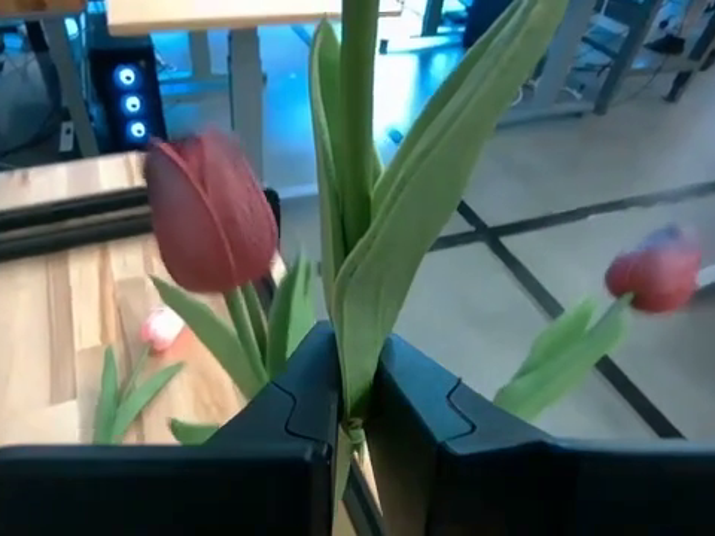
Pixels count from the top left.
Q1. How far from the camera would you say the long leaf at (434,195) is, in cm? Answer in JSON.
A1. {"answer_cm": 8.6}

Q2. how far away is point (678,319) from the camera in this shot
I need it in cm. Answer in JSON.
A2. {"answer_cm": 177.1}

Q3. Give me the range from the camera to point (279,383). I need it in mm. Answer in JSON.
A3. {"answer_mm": 74}

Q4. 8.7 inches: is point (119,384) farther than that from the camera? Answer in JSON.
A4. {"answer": true}

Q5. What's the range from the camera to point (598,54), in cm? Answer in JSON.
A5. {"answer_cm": 305.7}

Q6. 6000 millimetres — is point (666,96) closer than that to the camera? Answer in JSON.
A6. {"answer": true}

